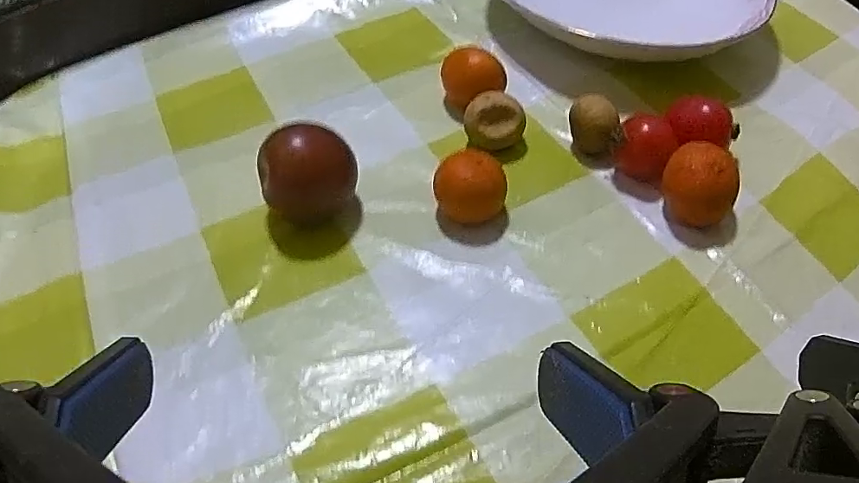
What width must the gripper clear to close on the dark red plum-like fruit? 40mm
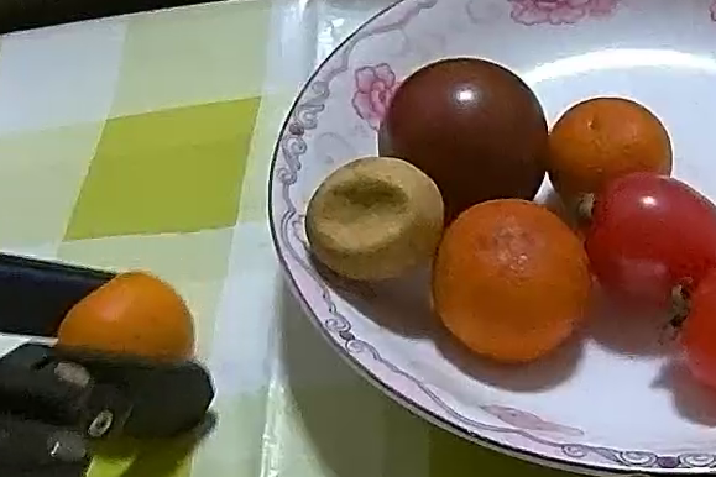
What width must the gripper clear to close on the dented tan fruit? 29mm
